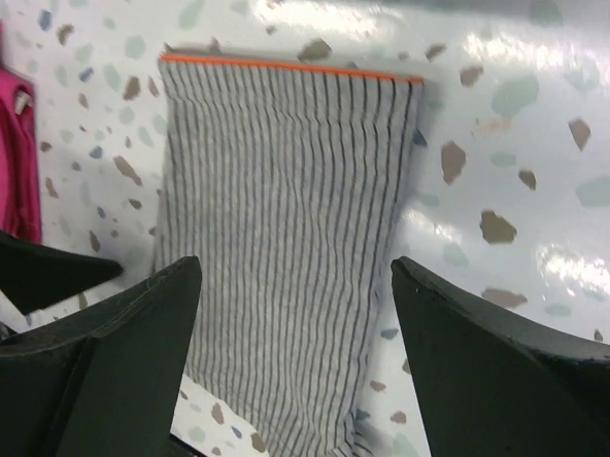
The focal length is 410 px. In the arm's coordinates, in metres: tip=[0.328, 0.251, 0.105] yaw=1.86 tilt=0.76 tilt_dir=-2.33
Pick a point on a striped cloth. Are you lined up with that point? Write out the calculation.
Striped cloth: at (285, 155)
Spot straight below the gripper: (365, 214)
Gap right in the image ≈ -0.050 m
Gap up in the image ≈ 0.031 m
Image right, in the arm's axes = (cos(yaw), sin(yaw)) = (cos(1.86), sin(1.86)) = (-0.285, 0.958)
Image up, in the arm's axes = (-sin(yaw), cos(yaw)) = (-0.958, -0.285)
Move = gap right × image right + gap up × image up = -0.050 × (-0.285, 0.958) + 0.031 × (-0.958, -0.285) = (-0.015, -0.057) m
Target = tip + move = (0.328, 0.251) + (-0.015, -0.057) = (0.313, 0.194) m
Length of the move = √((-0.015)² + (-0.057)²) = 0.059 m
Lined up (within 0.02 m)? 0.059 ≥ 0.02, so no
